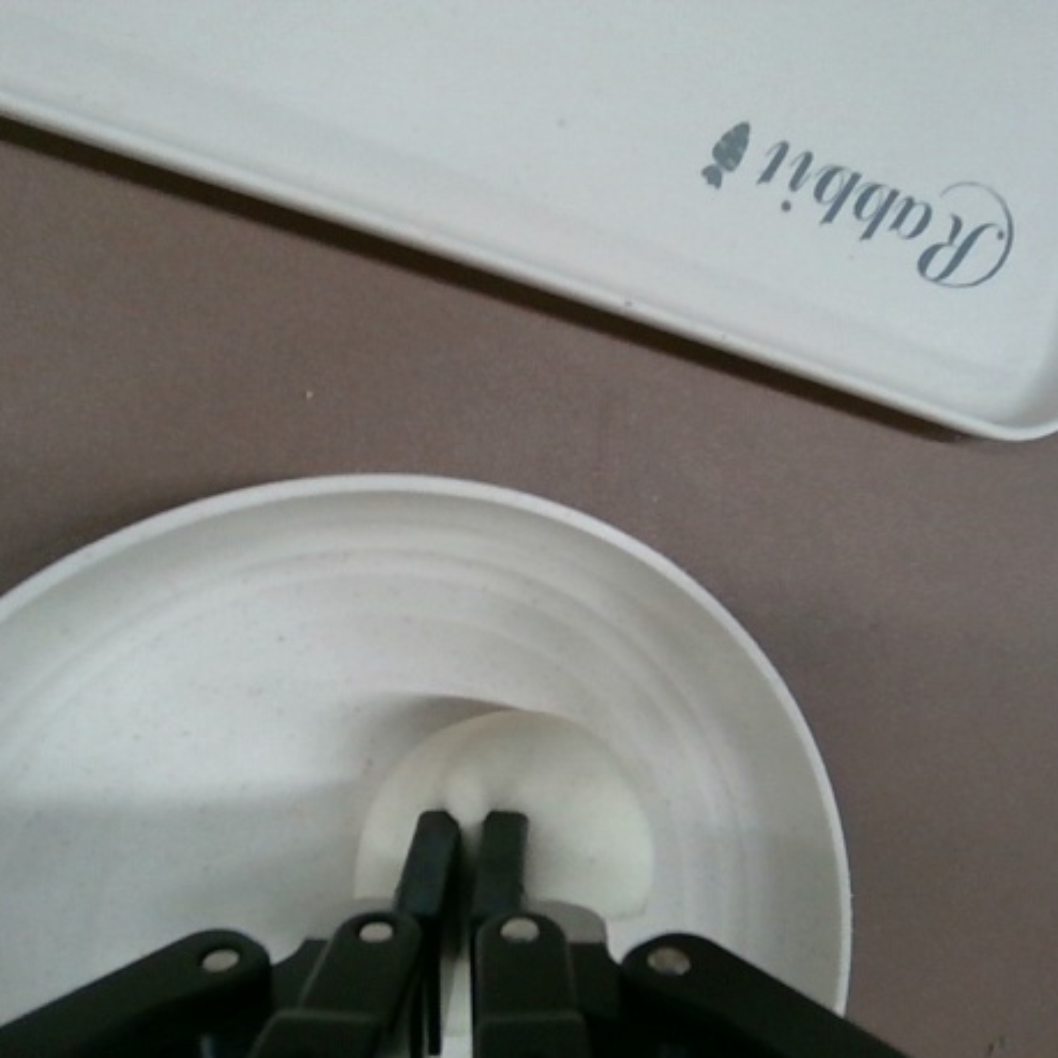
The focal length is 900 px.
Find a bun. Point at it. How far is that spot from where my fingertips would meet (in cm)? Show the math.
Where the fingertips would meet: at (469, 900), depth ~ 16.4 cm
Bun: at (531, 796), depth ~ 16.2 cm
Forward = object depth - fingertip depth = 16.2 - 16.4 = -0.2 cm
Right of the fingertips ~ 1.1 cm
Down from the fingertips ~ -2.0 cm
Total distance = sqrt(forward**2 + right**2 + down**2) = sqrt((-0.2)**2 + 1.1**2 + (-2.0)**2) = 2.3 cm
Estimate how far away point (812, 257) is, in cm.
19.8
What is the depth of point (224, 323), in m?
0.166
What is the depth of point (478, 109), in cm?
17.3
